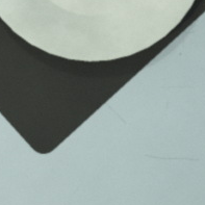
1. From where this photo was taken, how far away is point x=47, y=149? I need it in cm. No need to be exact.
35
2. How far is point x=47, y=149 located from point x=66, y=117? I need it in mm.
33
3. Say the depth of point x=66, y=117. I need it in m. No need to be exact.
0.35
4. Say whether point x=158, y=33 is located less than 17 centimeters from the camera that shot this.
No.
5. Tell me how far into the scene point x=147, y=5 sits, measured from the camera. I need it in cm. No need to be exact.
35
